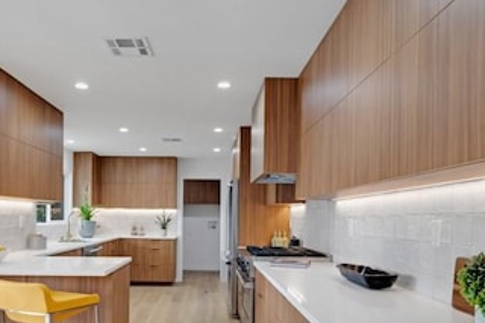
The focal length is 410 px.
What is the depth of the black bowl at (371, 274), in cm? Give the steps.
Opposite edges: (336, 266), (396, 281)
Actual span ≈ 31.1 cm
Span in pixels = √((396 - 336)² + (281 - 266)²) = 62 px
Depth = focal length · actual span / span in pixels = 410 · 31.1 / 62 = 205.7 cm
